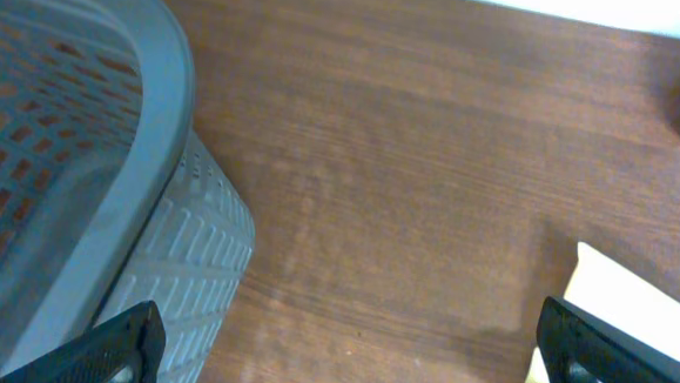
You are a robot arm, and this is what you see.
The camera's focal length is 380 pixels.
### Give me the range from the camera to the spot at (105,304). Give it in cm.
Its depth is about 13.8 centimeters.

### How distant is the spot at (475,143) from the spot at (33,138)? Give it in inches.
Around 17.7 inches.

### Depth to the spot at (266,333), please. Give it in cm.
The camera is 39.2 centimeters from the spot at (266,333).

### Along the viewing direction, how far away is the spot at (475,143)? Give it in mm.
428 millimeters.

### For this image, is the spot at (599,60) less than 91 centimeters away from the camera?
yes

